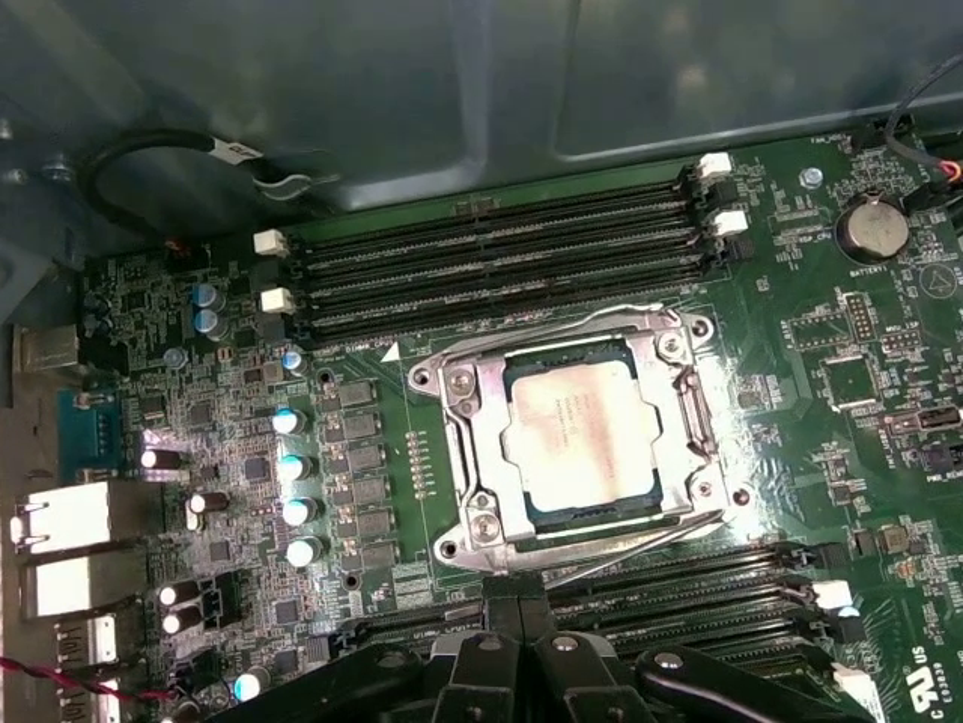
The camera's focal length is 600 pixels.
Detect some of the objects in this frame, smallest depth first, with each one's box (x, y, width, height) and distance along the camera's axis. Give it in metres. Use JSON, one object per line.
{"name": "black cable", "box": [78, 130, 137, 111], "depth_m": 0.155}
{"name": "red wire", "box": [0, 657, 176, 45], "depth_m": 0.158}
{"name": "cylindrical capacitor", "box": [163, 606, 40, 30], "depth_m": 0.176}
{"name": "cylindrical capacitor", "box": [233, 666, 38, 36], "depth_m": 0.177}
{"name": "cylindrical capacitor", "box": [158, 580, 42, 27], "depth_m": 0.179}
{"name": "black cable", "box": [883, 53, 80, 122], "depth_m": 0.180}
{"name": "cylindrical capacitor", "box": [188, 491, 41, 24], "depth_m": 0.182}
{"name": "cylindrical capacitor", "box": [286, 536, 38, 32], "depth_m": 0.182}
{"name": "cylindrical capacitor", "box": [281, 497, 36, 30], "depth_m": 0.184}
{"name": "cylindrical capacitor", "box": [140, 449, 45, 21], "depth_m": 0.185}
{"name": "cylindrical capacitor", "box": [278, 455, 35, 27], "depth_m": 0.187}
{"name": "cylindrical capacitor", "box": [272, 408, 35, 27], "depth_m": 0.190}
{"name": "green motherboard", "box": [84, 133, 879, 588], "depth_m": 0.194}
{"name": "cylindrical capacitor", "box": [281, 349, 27, 28], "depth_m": 0.194}
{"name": "cylindrical capacitor", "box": [194, 309, 35, 31], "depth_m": 0.197}
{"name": "cylindrical capacitor", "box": [191, 283, 35, 29], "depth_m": 0.199}
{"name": "cylindrical capacitor", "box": [163, 346, 25, 25], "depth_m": 0.201}
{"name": "black memory slot", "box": [299, 258, 405, 88], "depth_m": 0.202}
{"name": "black memory slot", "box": [298, 182, 384, 80], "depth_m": 0.206}

